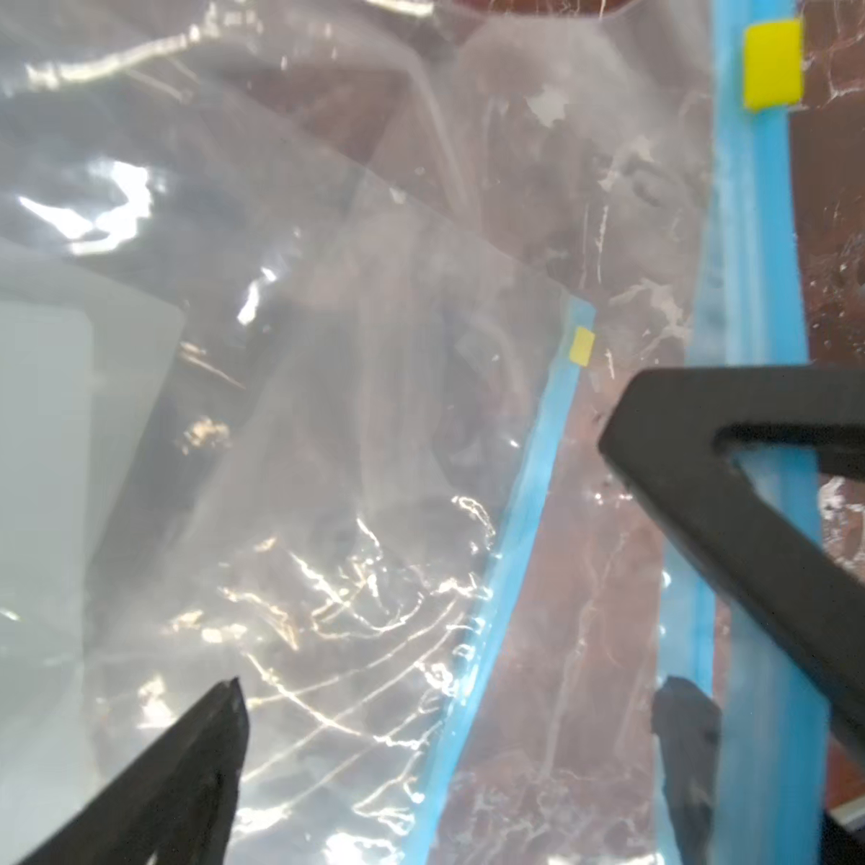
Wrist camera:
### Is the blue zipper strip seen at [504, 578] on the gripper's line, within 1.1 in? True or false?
False

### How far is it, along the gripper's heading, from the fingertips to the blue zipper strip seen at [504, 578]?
About 8.8 cm

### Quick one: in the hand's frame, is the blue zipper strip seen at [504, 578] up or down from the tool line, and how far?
Down 5.1 cm

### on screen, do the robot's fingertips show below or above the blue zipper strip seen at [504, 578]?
Below

